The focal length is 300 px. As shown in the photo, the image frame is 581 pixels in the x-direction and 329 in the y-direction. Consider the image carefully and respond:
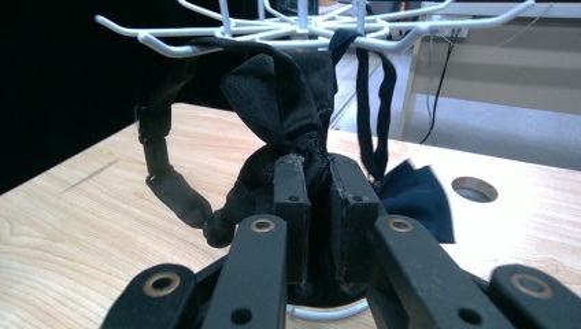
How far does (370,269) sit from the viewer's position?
7.7cm

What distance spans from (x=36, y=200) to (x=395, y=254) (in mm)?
461

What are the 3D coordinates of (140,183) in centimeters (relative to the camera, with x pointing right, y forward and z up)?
(-19.6, 39.0, -2.5)

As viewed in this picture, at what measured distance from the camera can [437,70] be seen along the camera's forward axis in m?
1.292

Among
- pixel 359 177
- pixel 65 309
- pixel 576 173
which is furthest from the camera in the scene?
pixel 576 173

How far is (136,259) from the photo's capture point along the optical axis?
0.289 metres

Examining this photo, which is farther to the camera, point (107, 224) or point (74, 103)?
point (74, 103)

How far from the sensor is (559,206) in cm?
32.4

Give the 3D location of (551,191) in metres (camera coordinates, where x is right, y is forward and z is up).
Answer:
(0.303, 0.343, -0.031)

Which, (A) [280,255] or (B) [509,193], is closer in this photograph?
(A) [280,255]

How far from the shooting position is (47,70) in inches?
36.65

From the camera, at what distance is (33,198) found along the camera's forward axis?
1.234 ft

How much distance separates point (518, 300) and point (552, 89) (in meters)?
1.507

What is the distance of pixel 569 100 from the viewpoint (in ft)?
3.756

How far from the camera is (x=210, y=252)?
0.292 m

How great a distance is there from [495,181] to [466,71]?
3.575 ft

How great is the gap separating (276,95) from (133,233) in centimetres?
28.0

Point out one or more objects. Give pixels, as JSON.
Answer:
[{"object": "black bow tie", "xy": [288, 103]}, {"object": "white wire display rack", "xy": [288, 23]}]
